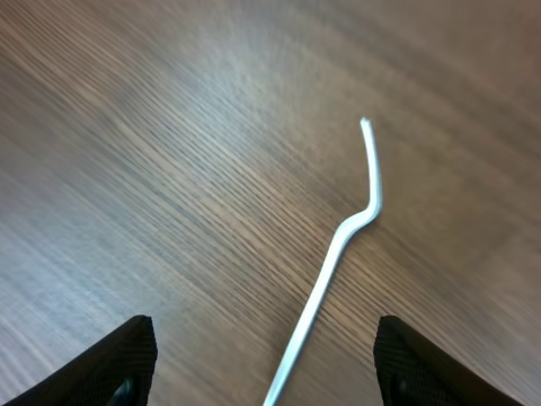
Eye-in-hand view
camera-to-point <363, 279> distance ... 19.2 centimeters
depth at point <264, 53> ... 19.5 centimeters
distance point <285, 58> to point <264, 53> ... 1.2 centimeters
